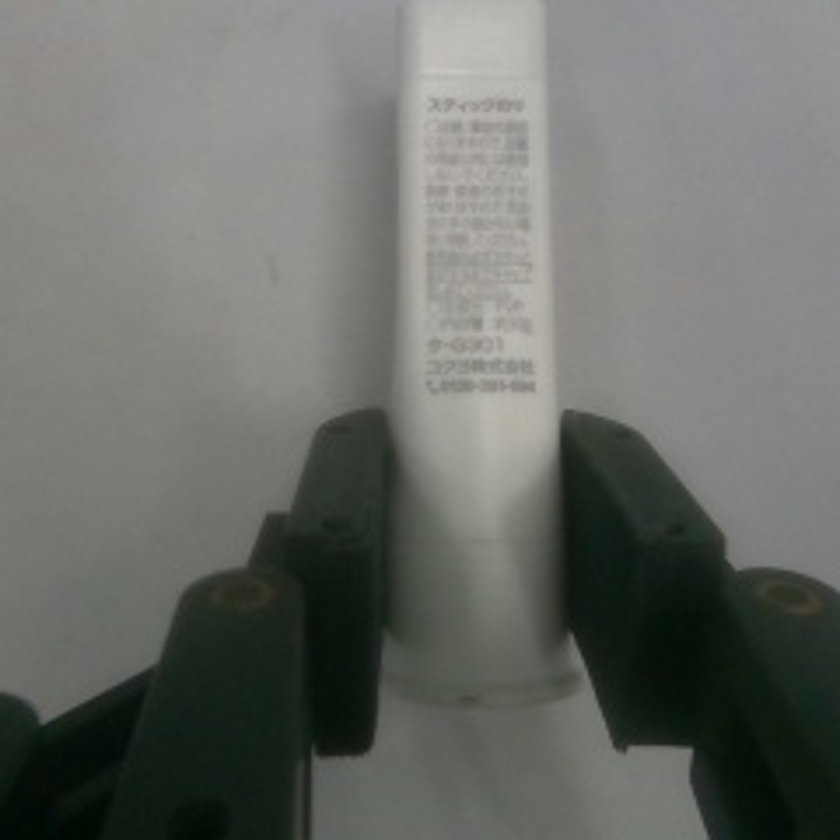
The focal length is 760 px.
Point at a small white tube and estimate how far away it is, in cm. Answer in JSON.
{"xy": [474, 421], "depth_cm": 7.8}
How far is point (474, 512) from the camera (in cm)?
7.7
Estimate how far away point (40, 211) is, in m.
0.114
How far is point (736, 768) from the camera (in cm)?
6.1
